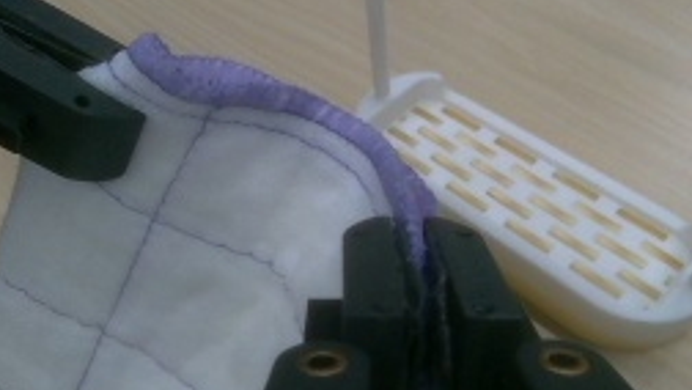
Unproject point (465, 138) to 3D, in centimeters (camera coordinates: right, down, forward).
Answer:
(5.6, -2.6, 28.2)

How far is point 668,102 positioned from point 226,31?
0.811 ft

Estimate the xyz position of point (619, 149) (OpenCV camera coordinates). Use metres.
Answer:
(0.132, -0.022, 0.287)

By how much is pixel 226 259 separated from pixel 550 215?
17.2 centimetres

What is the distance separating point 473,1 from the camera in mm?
366

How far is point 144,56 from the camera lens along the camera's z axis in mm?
109

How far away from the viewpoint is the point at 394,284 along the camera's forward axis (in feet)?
0.268

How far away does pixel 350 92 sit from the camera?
323 mm

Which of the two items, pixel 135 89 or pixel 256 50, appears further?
pixel 256 50

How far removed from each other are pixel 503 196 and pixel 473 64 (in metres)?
0.101

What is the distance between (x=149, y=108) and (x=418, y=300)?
0.202ft

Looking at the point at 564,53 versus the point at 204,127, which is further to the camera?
the point at 564,53

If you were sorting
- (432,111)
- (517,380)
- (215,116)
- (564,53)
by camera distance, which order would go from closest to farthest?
(517,380), (215,116), (432,111), (564,53)

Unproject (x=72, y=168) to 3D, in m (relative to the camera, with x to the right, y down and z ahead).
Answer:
(-0.049, -0.005, 0.107)

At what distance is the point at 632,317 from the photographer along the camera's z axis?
20.5 cm

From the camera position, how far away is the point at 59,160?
104mm

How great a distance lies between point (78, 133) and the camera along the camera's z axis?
11.3cm

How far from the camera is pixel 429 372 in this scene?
0.088m

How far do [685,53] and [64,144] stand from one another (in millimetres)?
330

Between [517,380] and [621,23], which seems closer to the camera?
[517,380]

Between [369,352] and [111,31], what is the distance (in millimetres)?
348

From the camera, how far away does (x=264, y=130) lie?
0.111m

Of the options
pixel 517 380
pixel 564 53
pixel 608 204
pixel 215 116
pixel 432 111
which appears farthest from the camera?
pixel 564 53
